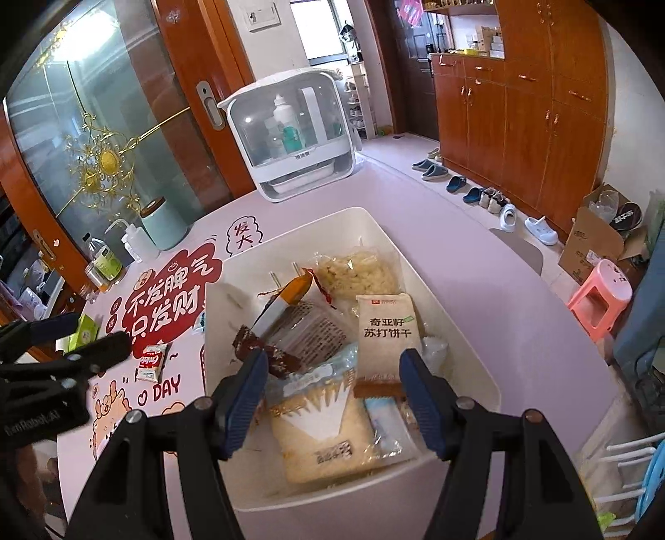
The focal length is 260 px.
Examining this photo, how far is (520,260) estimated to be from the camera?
32.1 cm

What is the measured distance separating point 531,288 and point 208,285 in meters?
0.462

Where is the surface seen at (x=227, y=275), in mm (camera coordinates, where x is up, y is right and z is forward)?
(16, -156, 354)

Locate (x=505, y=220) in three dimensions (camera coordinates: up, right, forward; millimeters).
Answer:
(422, 1107, 1324)

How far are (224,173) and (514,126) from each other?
1672mm

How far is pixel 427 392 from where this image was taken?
0.263ft

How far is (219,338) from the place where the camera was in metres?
0.284

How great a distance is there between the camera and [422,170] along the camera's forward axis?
6.465ft

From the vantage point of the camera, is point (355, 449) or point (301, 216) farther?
point (301, 216)

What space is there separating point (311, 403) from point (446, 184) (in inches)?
79.98

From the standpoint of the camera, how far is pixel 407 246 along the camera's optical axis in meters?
0.399

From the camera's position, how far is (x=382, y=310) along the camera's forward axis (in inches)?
10.09

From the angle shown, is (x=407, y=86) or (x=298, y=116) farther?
(x=407, y=86)

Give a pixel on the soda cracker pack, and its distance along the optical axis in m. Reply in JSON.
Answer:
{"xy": [384, 332], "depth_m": 0.234}

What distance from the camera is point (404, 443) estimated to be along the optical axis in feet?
0.565

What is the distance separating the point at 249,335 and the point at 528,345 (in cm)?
33.7

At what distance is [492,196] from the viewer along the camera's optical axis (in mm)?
1445

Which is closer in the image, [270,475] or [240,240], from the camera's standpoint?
[270,475]
